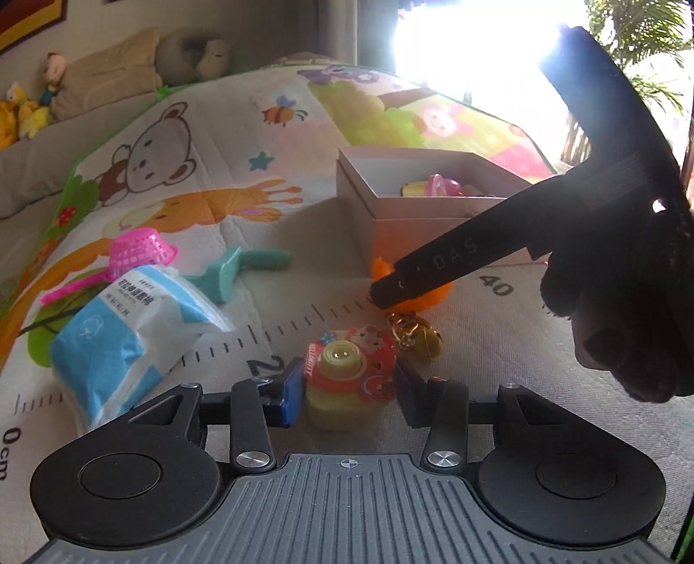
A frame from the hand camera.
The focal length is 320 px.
If a waterline drawn on the image rose steadily from its bottom edge, which of the gold keychain at 413,333 or the pink strainer at 138,247 would it reach last? Format: JSON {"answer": "the pink strainer"}
With a gradient filter shading the lower part of the frame, which of the gold keychain at 413,333 or the pink strainer at 138,247 receives heavier shading? Format: JSON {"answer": "the gold keychain"}
If someone behind the camera can't find the gold keychain at 413,333, should I say check to the left or right of the pink strainer at 138,247? Format: JSON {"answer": "right"}
Which arrow key, left or right, moves a cursor on this image from the pink strainer at 138,247 toward the gold keychain at 413,333? Format: JSON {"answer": "right"}
